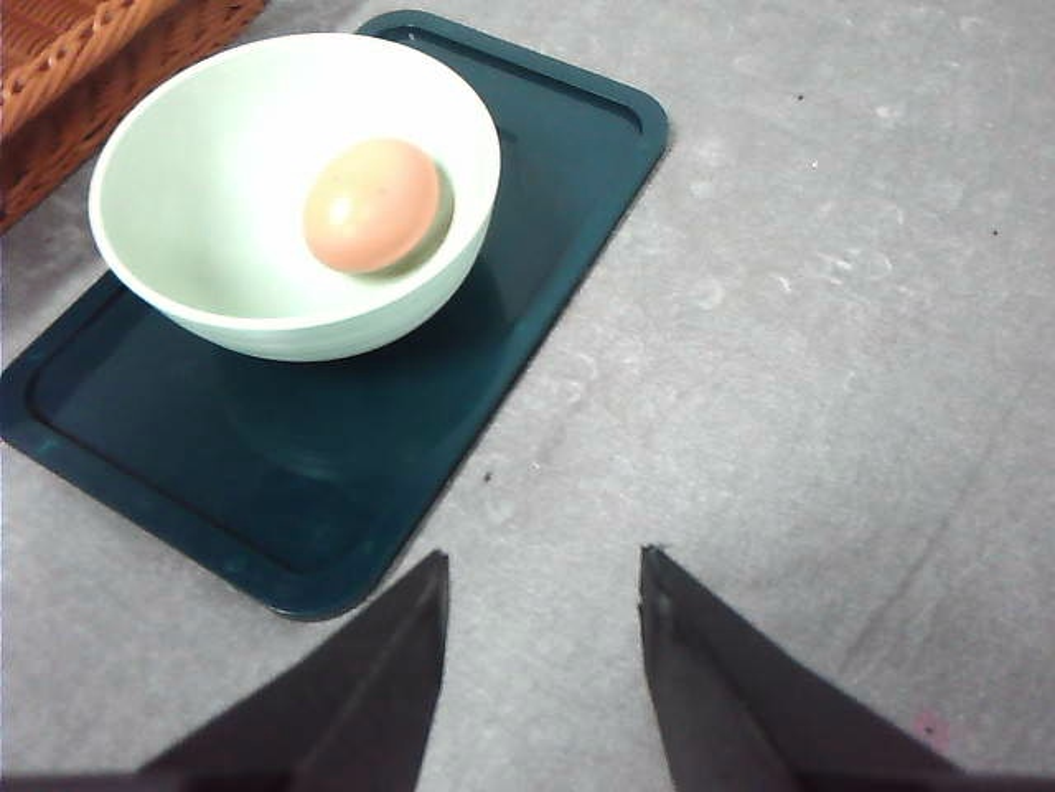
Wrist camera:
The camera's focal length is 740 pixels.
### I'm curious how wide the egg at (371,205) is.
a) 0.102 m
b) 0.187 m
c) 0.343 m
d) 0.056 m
d) 0.056 m

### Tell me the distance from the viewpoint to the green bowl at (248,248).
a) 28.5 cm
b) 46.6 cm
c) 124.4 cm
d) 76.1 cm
a) 28.5 cm

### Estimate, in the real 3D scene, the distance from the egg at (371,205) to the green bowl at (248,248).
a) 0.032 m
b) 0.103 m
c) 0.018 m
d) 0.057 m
d) 0.057 m

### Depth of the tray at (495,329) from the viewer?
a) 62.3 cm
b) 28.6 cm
b) 28.6 cm

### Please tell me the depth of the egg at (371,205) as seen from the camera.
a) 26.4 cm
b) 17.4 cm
a) 26.4 cm

